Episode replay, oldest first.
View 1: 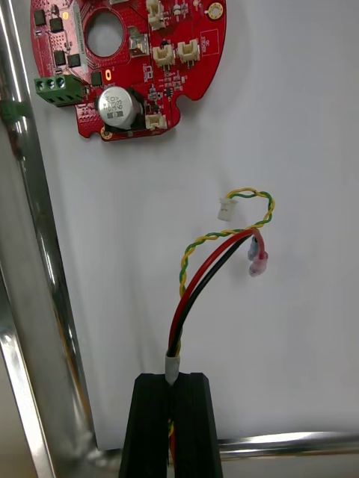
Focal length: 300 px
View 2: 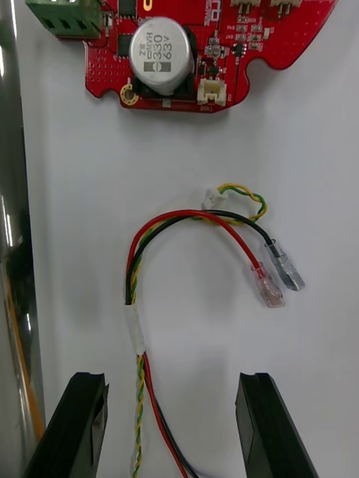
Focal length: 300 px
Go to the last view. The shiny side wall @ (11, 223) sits 0.11 m from the camera.
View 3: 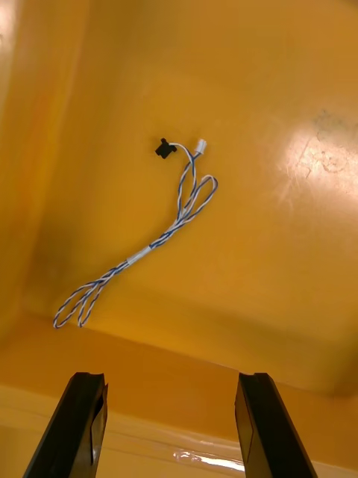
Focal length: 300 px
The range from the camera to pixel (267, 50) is 0.18 m.
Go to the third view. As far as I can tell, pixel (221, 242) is 0.21 m from the camera.
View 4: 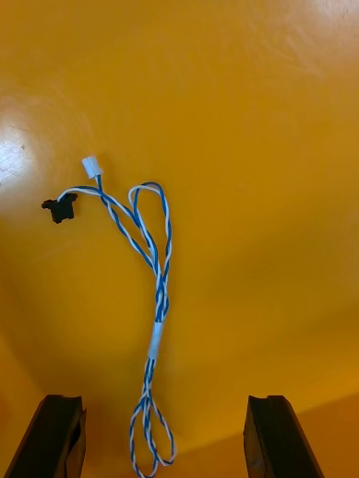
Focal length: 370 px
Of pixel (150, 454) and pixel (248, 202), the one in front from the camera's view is pixel (248, 202).
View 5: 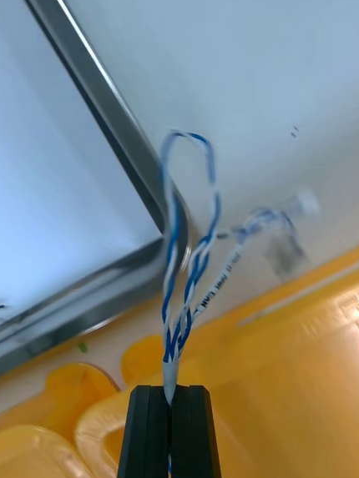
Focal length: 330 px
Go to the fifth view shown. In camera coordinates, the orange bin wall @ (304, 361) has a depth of 0.21 m.
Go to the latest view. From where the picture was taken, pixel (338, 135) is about 0.18 m away.
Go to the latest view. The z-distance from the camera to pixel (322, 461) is 0.22 m.
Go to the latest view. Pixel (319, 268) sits 0.19 m from the camera.
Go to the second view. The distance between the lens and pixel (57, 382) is 0.13 m.
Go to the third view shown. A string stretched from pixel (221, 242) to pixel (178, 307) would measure 0.06 m.
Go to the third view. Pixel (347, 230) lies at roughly 0.21 m from the camera.
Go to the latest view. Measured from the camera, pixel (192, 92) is 0.18 m away.
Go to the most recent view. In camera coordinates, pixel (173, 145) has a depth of 0.19 m.
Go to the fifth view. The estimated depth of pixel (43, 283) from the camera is 0.21 m.
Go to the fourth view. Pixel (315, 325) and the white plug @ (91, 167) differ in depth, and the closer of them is the white plug @ (91, 167).
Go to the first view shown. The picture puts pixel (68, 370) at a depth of 0.18 m.
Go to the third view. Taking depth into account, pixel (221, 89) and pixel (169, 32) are 0.04 m apart.
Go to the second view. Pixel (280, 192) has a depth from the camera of 0.11 m.
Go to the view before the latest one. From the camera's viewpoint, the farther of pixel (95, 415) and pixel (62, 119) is pixel (95, 415).
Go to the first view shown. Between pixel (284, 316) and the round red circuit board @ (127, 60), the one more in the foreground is the round red circuit board @ (127, 60).
